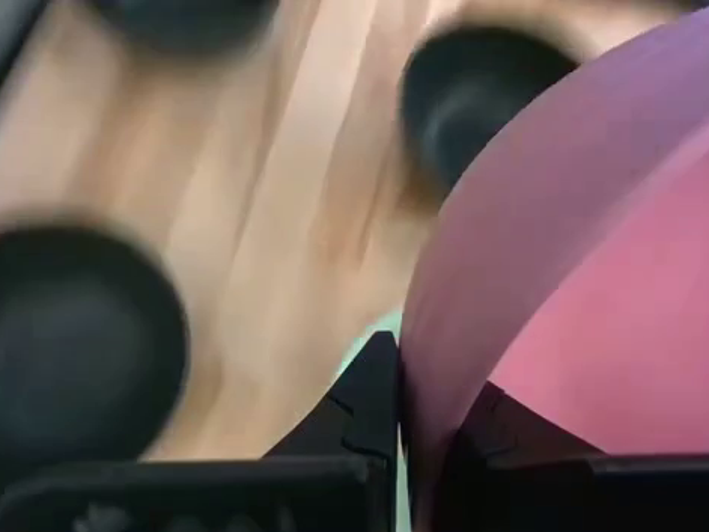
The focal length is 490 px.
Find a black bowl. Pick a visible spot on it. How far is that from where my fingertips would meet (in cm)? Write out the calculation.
Where the fingertips would meet: at (410, 352), depth: about 10.9 cm
Black bowl: at (480, 70), depth: about 37.3 cm
Ahead = object depth - fingertip depth = 37.3 - 10.9 = 26.4 cm
Right of the fingertips: about 7.9 cm
Down from the fingertips: about -17.0 cm
Distance = sqrt(ahead^2 + right^2 + down^2) = sqrt(26.4^2 + 7.9^2 + (-17.0)^2) = 32.4 cm
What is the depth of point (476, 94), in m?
0.38
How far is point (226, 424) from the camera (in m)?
0.30
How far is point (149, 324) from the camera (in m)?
0.29
